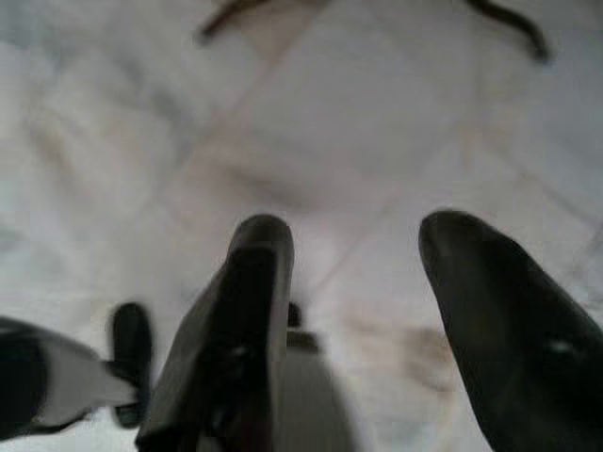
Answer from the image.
I want to know how far the point at (x=158, y=165) is from the camera. A rough figure will do.

I'd say 65 cm.

So how far away from us is the point at (x=352, y=278) in this picture? A rough figure will do.

I'd say 63 cm.

If I'm looking through this camera, how far away is the point at (x=55, y=282)? A rough figure will do.

I'd say 63 cm.

Find the distance between the point at (x=21, y=287) and the camera. A rough figure will do.

Roughly 63 cm from the viewpoint.

What distance separates the point at (x=137, y=107) from the camera? A rough figure will do.

Looks like 67 cm.

is the point at (x=121, y=413) closer than 20 cm to the camera
True or false?

False

